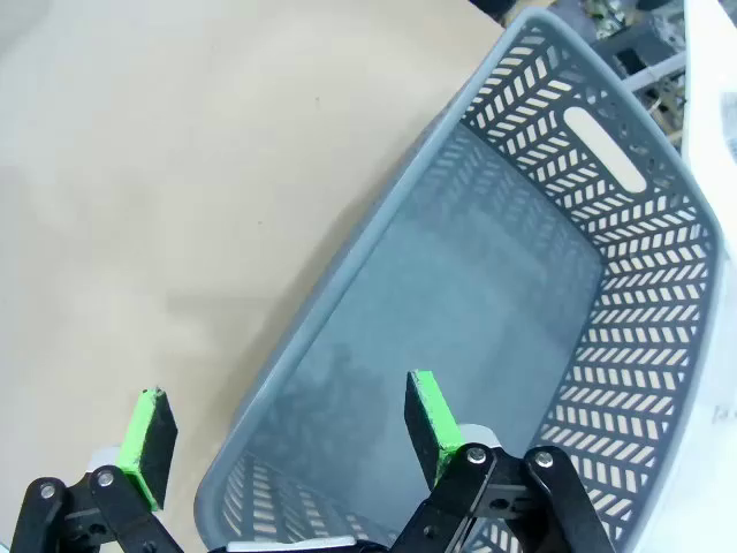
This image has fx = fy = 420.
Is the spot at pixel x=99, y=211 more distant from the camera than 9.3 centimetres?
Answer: yep
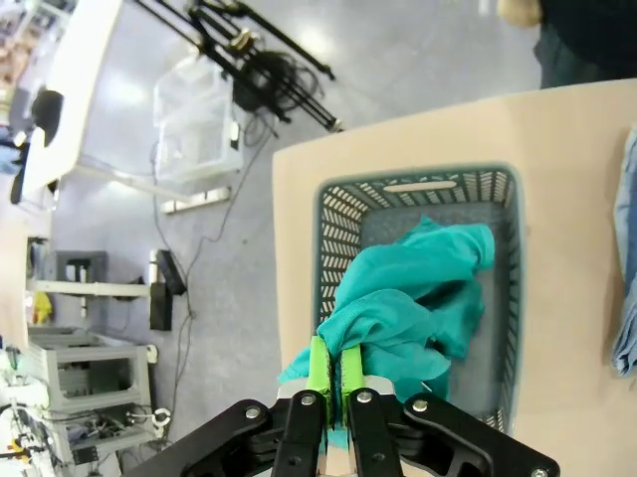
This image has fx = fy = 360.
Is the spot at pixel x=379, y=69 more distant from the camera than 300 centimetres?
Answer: nope
